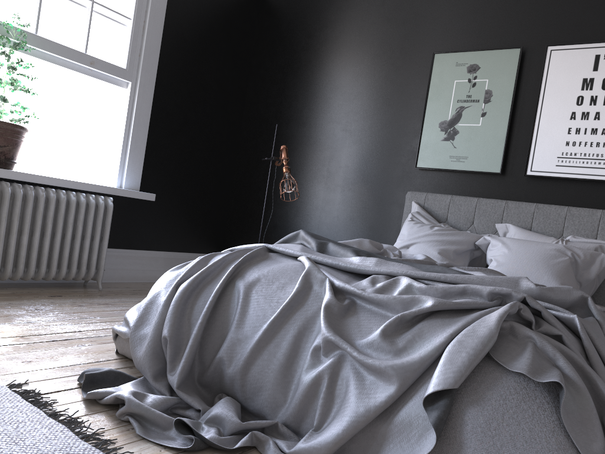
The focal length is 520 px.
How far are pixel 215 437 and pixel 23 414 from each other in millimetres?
716

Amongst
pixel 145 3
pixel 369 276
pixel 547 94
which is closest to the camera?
pixel 369 276

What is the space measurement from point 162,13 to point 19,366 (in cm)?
374

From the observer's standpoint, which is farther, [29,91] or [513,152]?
[513,152]

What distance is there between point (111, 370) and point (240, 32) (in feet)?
15.5

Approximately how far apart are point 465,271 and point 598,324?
3.95ft

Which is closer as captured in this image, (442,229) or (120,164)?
(442,229)

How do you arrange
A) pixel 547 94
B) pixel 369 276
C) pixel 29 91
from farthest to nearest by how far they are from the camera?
pixel 547 94 > pixel 29 91 > pixel 369 276

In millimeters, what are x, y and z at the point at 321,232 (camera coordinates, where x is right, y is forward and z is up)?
(201, 5480, 51)

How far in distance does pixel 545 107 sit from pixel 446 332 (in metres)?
3.13

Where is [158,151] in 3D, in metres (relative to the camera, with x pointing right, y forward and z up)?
(-1.47, 5.34, 0.88)

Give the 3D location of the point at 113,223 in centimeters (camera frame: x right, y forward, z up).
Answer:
(-182, 505, 14)

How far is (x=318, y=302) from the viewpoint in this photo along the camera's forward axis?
221cm

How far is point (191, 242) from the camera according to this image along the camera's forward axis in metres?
5.88

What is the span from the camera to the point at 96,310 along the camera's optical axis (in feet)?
12.5

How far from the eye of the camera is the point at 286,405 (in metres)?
2.07

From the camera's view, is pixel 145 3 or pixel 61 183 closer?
pixel 61 183

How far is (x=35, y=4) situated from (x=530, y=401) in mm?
4417

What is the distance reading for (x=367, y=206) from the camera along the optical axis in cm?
519

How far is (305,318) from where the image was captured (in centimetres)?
218

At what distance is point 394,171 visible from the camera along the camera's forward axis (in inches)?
198

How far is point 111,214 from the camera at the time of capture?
4.57 m

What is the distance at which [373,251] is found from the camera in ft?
11.1
